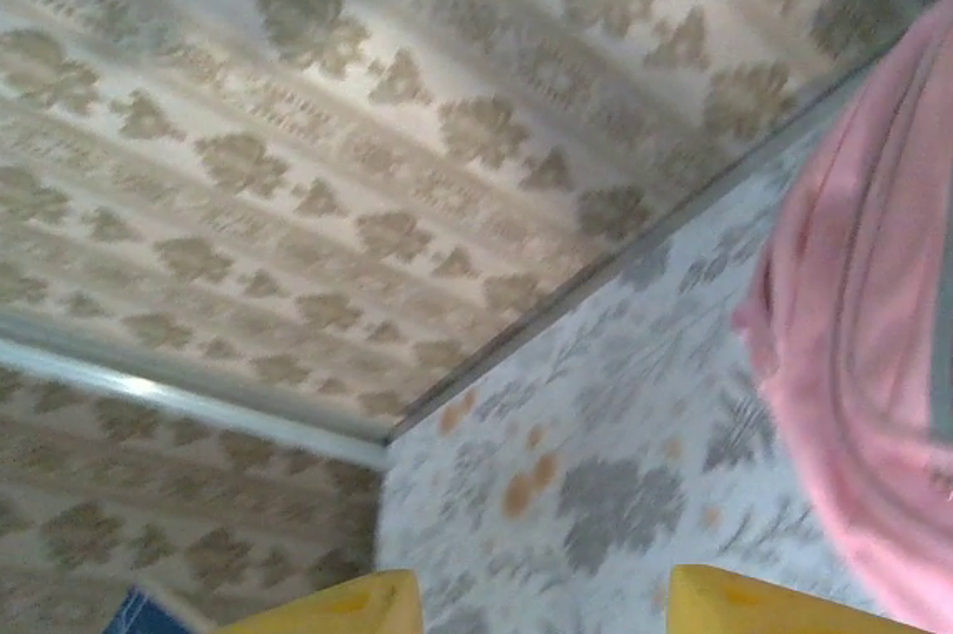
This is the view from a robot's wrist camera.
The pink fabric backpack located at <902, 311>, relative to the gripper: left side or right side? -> Right, that's it.
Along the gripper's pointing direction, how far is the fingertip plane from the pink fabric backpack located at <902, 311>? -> 13.9 cm forward.
